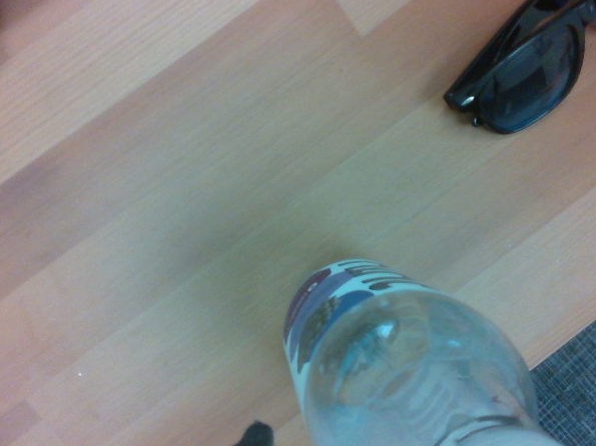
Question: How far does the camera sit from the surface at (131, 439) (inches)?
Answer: 11.2 inches.

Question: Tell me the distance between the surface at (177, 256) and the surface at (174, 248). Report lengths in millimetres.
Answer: 4 millimetres.

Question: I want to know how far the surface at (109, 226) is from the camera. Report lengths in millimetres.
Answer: 281 millimetres.

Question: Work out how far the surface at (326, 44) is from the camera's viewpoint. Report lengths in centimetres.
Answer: 29.2 centimetres.

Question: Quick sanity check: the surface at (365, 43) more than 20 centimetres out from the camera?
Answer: Yep.

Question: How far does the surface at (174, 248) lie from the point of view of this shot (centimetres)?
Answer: 28.5 centimetres.

